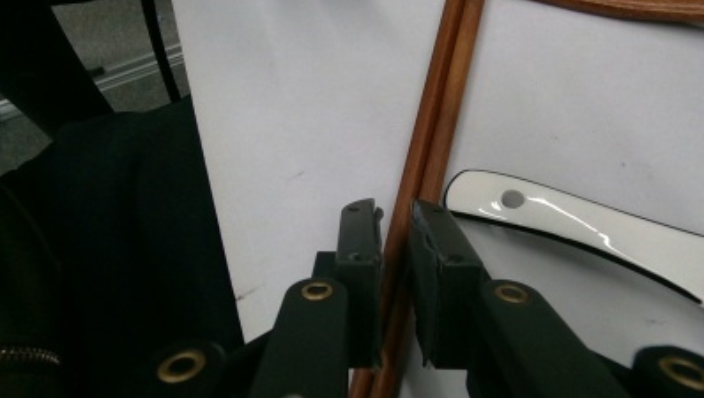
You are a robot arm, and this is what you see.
Work out how far the spot at pixel [499, 110] is from the camera's viewpoint. In centimeters, please. Answer: 13.6 cm
Tell me how far it is between the spot at pixel [667, 195] and the spot at pixel [499, 110]. In centimeters, please. Answer: 5.6 cm
Does the spot at pixel [483, 252] appear deeper in the image than the spot at pixel [234, 158]? (yes/no) Answer: No
